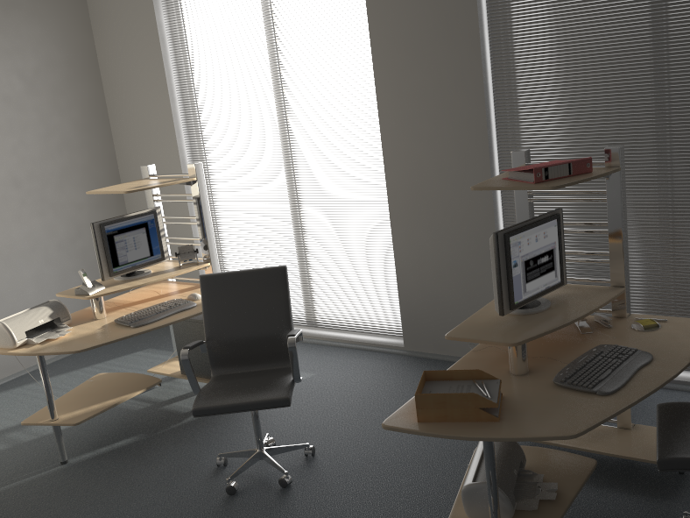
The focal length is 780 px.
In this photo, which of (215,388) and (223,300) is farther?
(223,300)

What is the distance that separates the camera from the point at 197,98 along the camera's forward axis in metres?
6.27

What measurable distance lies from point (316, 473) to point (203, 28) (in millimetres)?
3611

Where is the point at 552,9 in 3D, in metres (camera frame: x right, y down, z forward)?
(1.21, -1.45, 4.46)

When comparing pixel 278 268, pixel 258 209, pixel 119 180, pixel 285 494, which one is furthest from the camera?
pixel 119 180

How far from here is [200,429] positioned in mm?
4863

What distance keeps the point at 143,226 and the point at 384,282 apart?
1750 mm

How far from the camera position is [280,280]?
4293 mm

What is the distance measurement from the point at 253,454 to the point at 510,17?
2.94 metres

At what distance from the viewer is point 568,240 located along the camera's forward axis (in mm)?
4777

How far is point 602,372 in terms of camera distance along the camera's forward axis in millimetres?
3105

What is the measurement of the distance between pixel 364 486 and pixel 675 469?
5.37ft

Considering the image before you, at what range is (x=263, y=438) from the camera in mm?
4633

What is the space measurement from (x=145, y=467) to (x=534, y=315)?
2.41 meters

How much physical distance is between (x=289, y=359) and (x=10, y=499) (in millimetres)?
1690

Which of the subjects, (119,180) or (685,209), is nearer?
(685,209)

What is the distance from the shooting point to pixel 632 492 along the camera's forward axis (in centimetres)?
359

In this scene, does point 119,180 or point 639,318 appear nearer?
point 639,318

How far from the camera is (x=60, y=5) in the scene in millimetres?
6432

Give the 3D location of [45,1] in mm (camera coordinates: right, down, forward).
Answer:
(-2410, -2072, 6316)

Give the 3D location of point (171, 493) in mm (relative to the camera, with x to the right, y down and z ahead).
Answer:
(-915, 1233, 4155)

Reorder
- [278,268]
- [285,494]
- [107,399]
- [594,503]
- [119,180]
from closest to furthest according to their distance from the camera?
[594,503] < [285,494] < [278,268] < [107,399] < [119,180]

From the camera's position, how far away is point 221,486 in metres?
4.15
